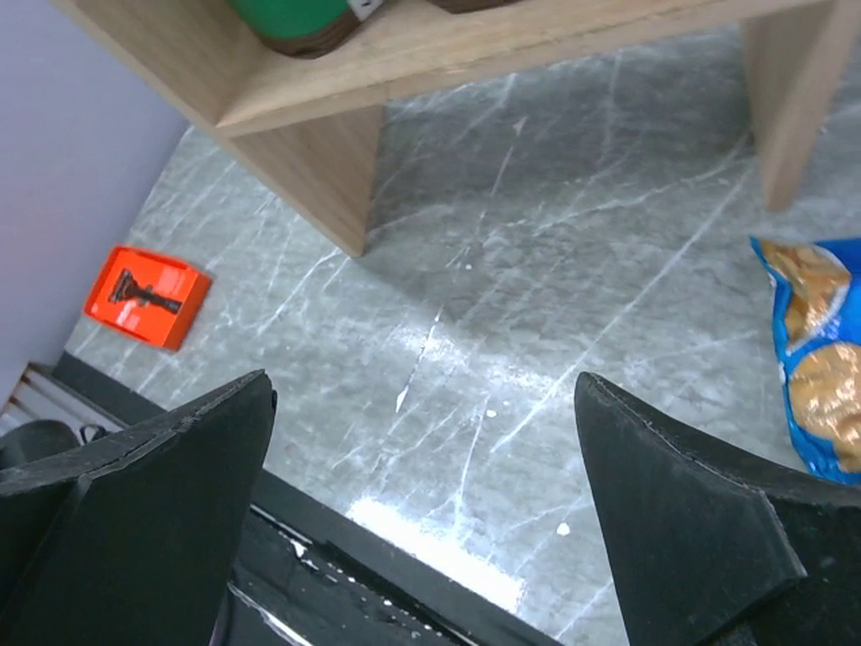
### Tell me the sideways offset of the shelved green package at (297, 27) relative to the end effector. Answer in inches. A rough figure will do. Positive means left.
3

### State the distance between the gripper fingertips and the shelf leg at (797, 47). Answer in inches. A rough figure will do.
13

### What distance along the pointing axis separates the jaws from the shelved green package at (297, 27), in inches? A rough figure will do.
11

